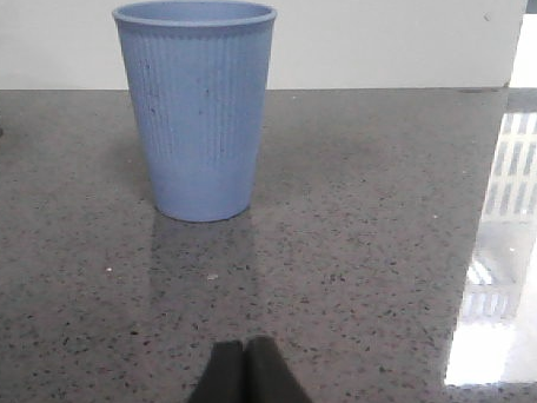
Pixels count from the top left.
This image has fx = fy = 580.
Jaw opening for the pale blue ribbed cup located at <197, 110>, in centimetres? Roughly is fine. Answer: 7 centimetres.
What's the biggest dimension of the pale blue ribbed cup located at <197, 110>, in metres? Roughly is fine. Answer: 0.13 metres.
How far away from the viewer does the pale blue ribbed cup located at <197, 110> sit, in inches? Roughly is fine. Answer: 11 inches.
